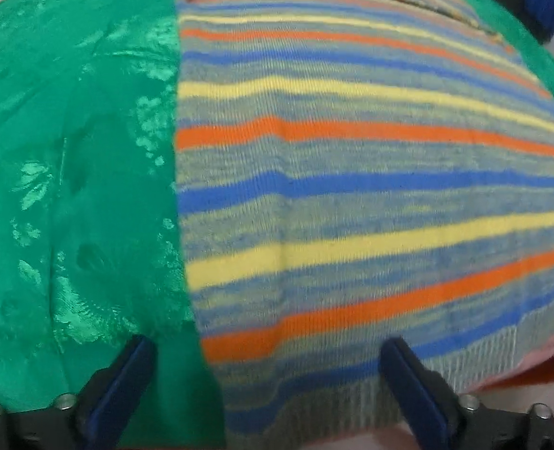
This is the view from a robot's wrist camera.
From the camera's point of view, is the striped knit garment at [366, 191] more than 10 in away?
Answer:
Nope.
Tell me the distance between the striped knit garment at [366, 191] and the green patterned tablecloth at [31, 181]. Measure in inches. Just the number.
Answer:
6.6
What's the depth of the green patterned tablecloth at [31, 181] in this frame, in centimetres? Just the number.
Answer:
11.5
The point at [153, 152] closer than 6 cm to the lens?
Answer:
Nope.
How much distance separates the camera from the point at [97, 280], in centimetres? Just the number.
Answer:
10.4
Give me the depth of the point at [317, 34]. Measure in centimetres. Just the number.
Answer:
15.6
